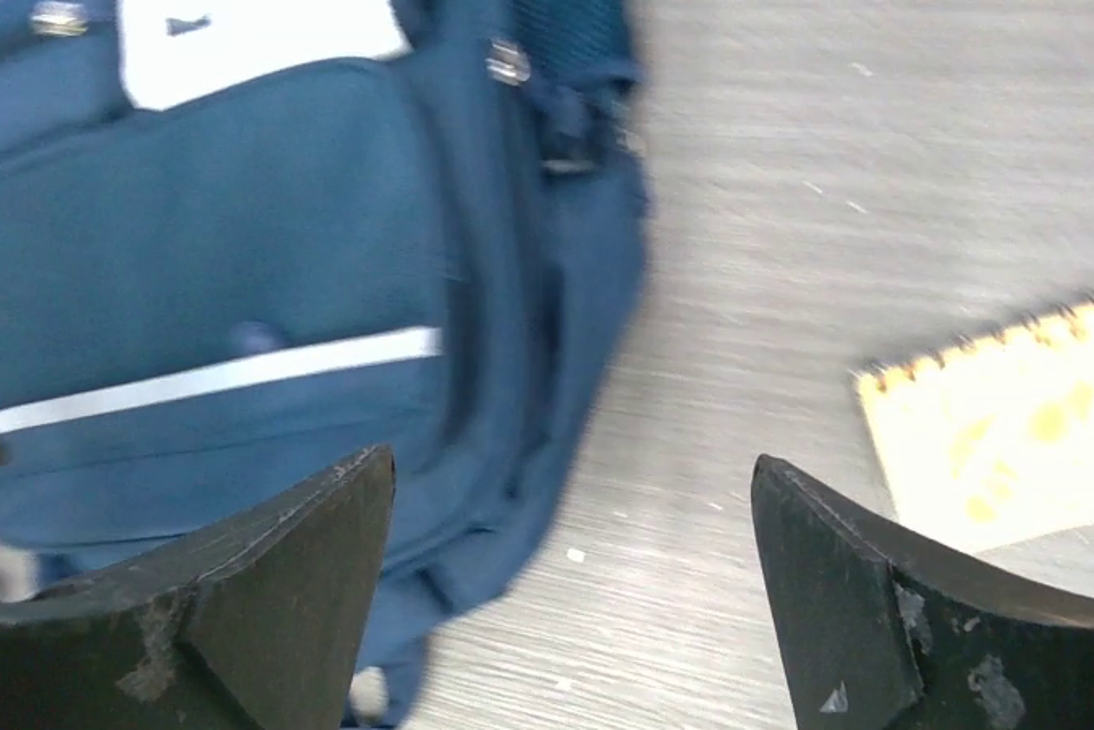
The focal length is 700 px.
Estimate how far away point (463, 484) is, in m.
0.262
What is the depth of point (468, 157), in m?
0.247
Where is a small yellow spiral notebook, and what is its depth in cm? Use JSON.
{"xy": [1028, 445], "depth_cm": 28.3}
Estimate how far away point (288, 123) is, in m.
0.244
